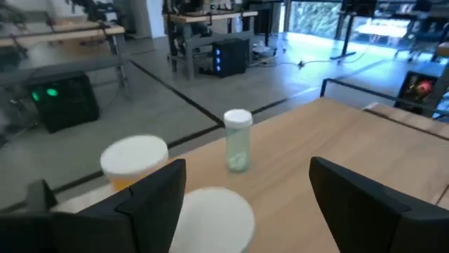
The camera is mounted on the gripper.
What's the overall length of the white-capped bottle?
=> It comes to about 66 mm.
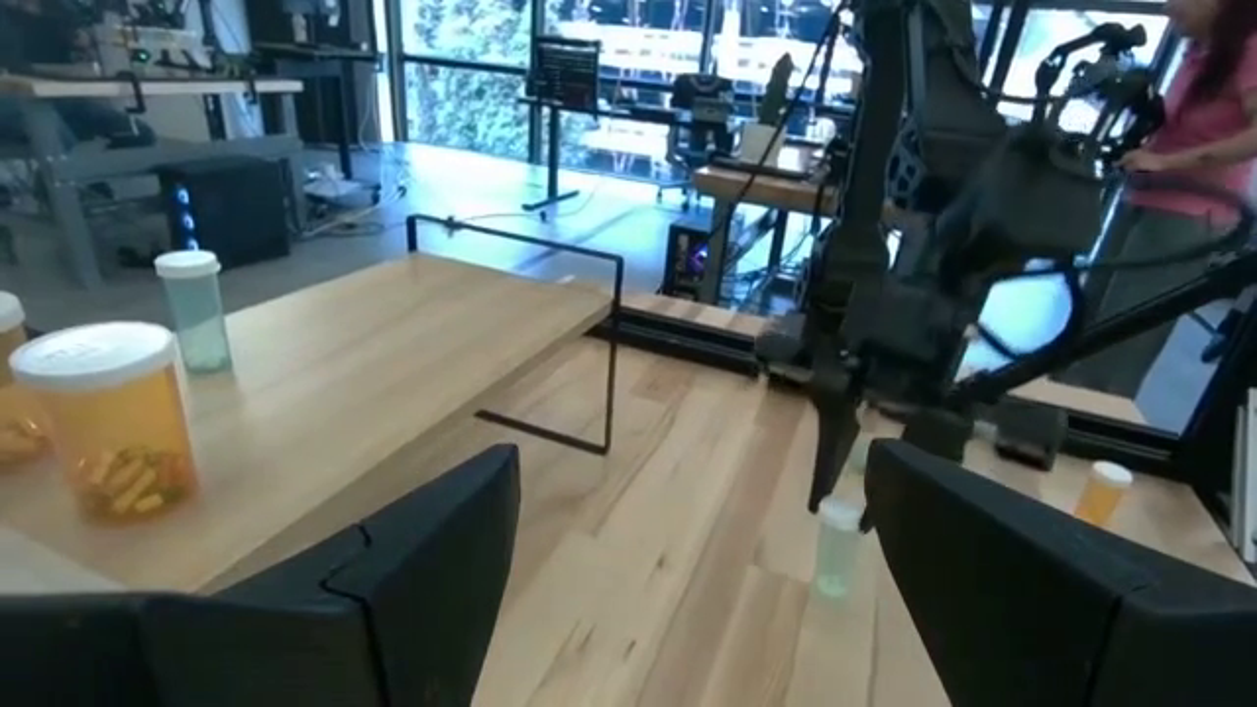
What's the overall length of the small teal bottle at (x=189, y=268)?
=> It comes to about 65 mm.
